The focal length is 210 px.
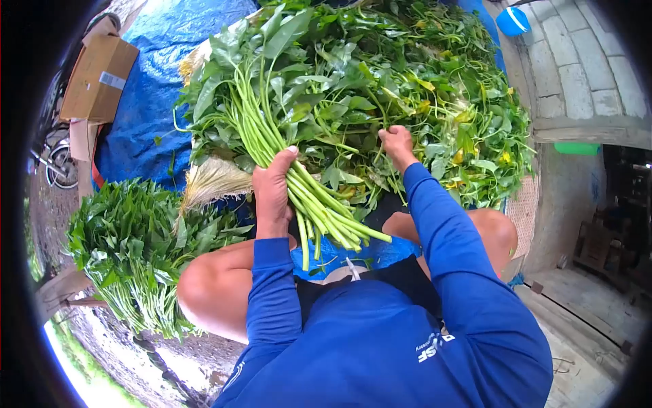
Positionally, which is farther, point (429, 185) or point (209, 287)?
point (429, 185)

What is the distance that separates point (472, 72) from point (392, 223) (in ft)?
2.082

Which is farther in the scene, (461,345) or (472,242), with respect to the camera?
(472,242)

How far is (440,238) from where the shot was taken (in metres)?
0.340

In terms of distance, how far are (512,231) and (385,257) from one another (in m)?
0.523

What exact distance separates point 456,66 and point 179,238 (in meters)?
1.035

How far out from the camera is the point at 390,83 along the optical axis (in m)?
0.513

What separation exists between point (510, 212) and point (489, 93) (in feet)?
2.186

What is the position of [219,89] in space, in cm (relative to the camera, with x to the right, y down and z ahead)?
(-27.6, -26.3, 33.9)

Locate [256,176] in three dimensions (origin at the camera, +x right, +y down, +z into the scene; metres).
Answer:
(-0.152, -0.058, 0.334)

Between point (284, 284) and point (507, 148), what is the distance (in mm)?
764

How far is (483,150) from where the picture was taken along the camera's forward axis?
0.600m

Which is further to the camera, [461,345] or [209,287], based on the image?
[209,287]

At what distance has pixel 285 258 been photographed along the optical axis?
33.7 cm

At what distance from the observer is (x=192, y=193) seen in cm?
46.1

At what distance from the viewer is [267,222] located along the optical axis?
1.071 ft

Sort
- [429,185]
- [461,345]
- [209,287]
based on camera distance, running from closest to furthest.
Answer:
1. [461,345]
2. [209,287]
3. [429,185]

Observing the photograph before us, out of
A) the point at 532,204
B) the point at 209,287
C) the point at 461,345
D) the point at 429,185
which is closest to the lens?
the point at 461,345

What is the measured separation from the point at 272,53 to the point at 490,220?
540mm

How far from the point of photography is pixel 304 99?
37.0cm

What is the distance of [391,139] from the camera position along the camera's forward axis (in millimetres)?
491

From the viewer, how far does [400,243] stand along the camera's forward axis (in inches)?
30.61

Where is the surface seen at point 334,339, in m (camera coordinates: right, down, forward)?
(-0.016, 0.185, 0.259)
